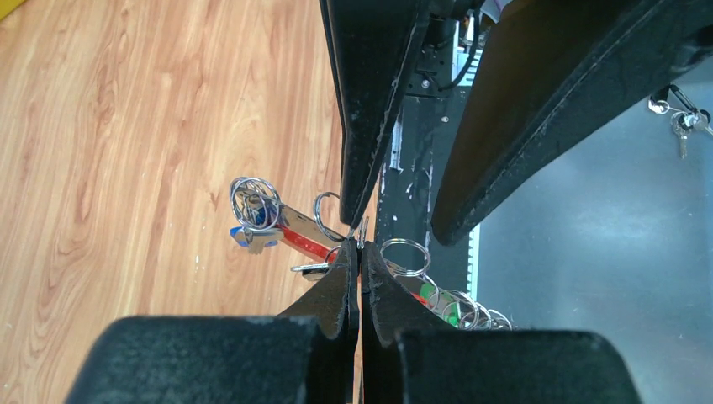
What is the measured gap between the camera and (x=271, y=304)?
43.4 cm

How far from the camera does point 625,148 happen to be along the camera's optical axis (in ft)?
1.618

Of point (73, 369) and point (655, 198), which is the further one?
point (655, 198)

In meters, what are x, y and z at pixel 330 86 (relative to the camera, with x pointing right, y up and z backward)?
(-0.043, 0.161, -0.489)

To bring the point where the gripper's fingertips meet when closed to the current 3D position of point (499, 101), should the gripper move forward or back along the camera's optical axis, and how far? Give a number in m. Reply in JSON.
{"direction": "back", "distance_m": 0.056}

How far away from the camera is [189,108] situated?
472 mm

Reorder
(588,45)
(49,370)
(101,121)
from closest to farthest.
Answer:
1. (588,45)
2. (49,370)
3. (101,121)

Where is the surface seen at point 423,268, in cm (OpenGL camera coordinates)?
(7.3, -7.6, -44.4)

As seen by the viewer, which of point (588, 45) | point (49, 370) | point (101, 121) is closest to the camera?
point (588, 45)

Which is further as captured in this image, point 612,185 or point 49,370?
point 612,185

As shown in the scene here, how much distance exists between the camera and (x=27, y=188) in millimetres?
442

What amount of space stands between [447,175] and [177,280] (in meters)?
0.414

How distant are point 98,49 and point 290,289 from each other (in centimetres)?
41.1

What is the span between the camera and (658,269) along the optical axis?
18.31 inches

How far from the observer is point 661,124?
1.649 ft

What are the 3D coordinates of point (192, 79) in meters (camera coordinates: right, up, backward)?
(-0.227, 0.167, -0.479)

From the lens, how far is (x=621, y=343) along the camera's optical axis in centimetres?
44.5

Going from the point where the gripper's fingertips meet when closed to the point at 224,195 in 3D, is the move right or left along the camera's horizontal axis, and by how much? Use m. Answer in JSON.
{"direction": "left", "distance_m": 0.172}

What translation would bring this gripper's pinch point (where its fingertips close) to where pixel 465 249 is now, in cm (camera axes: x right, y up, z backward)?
(12.9, -3.7, -30.5)

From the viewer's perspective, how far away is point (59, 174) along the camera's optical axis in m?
0.447

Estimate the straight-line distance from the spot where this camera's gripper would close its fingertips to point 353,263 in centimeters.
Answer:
3.4

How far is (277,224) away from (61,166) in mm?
446

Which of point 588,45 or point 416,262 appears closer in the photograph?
point 588,45

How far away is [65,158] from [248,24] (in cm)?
29.2

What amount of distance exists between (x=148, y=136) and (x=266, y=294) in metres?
0.252

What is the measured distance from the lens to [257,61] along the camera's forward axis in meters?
0.489

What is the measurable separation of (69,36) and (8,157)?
0.579 ft
